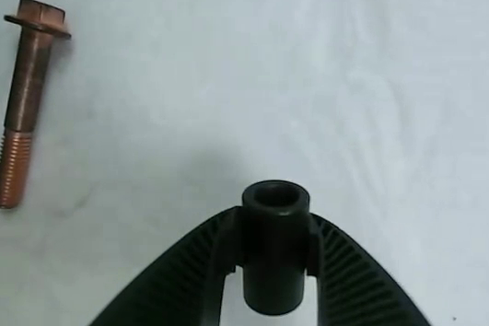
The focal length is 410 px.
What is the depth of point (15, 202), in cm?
15.0
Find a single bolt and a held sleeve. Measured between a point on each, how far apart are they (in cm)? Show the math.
Single bolt: pixel (26, 98), depth ≈ 14.3 cm
Held sleeve: pixel (276, 261), depth ≈ 12.1 cm
Difference in the image plane ≈ 10.0 cm
Depth difference = 14.3 - 12.1 = 2.2 cm
Straight-line distance = √(difference in the image plane² + depth difference²) = √(10.0² + 2.2²) = 10.2 cm
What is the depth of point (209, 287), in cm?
9.6
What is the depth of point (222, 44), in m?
0.15
